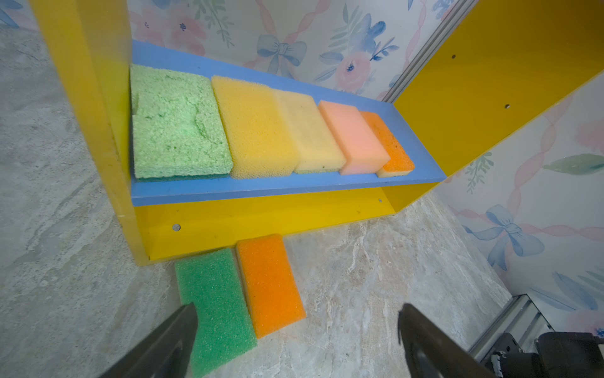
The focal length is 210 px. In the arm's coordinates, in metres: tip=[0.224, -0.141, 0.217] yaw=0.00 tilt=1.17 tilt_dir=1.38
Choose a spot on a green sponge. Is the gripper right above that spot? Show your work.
Green sponge: pixel (179, 138)
Going straight down, the gripper lands at: (224, 350)
Error right in the image ~ -0.084 m
Error up in the image ~ 0.125 m
Image right, in the arm's axes = (cos(yaw), sin(yaw)) = (cos(0.00), sin(0.00)) = (1.000, 0.000)
Image up, in the arm's axes = (-sin(yaw), cos(yaw)) = (0.000, 1.000)
Move = error right * image right + error up * image up = -0.084 * (1.000, 0.000) + 0.125 * (0.000, 1.000) = (-0.084, 0.125) m
Goal = tip + move = (0.224, -0.141) + (-0.084, 0.125) = (0.140, -0.016) m
Distance to move = sqrt((-0.084)**2 + 0.125**2) = 0.151 m
Lined up (within 0.02 m)? 0.151 >= 0.02, so no
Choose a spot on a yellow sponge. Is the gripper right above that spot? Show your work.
Yellow sponge: pixel (321, 156)
Going straight down, the gripper lands at: (224, 350)
Error right in the image ~ 0.053 m
Error up in the image ~ 0.162 m
Image right, in the arm's axes = (cos(yaw), sin(yaw)) = (cos(0.00), sin(0.00)) = (1.000, 0.000)
Image up, in the arm's axes = (-sin(yaw), cos(yaw)) = (0.000, 1.000)
Move = error right * image right + error up * image up = 0.053 * (1.000, 0.000) + 0.162 * (0.000, 1.000) = (0.053, 0.162) m
Goal = tip + move = (0.224, -0.141) + (0.053, 0.162) = (0.277, 0.021) m
Distance to move = sqrt(0.053**2 + 0.162**2) = 0.170 m
Lined up (within 0.02 m)? 0.170 >= 0.02, so no
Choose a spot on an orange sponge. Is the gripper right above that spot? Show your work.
Orange sponge: pixel (399, 167)
Going straight down, the gripper lands at: (224, 350)
Error right in the image ~ 0.187 m
Error up in the image ~ 0.199 m
Image right, in the arm's axes = (cos(yaw), sin(yaw)) = (cos(0.00), sin(0.00)) = (1.000, 0.000)
Image up, in the arm's axes = (-sin(yaw), cos(yaw)) = (0.000, 1.000)
Move = error right * image right + error up * image up = 0.187 * (1.000, 0.000) + 0.199 * (0.000, 1.000) = (0.187, 0.199) m
Goal = tip + move = (0.224, -0.141) + (0.187, 0.199) = (0.411, 0.058) m
Distance to move = sqrt(0.187**2 + 0.199**2) = 0.273 m
Lined up (within 0.02 m)? 0.273 >= 0.02, so no
